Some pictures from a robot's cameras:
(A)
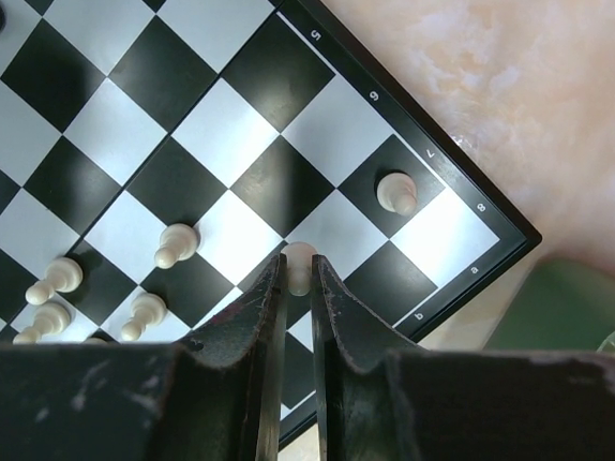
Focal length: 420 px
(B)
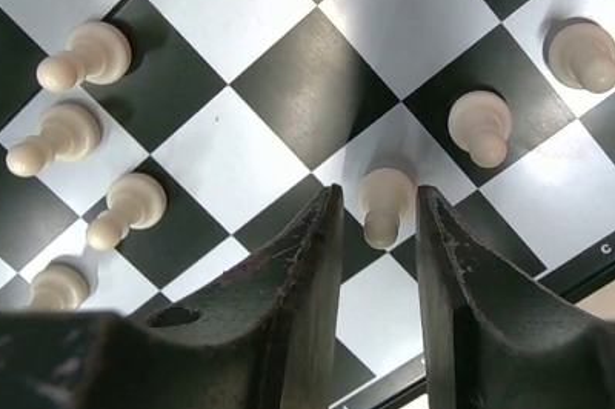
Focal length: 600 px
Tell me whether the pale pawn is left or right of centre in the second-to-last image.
left
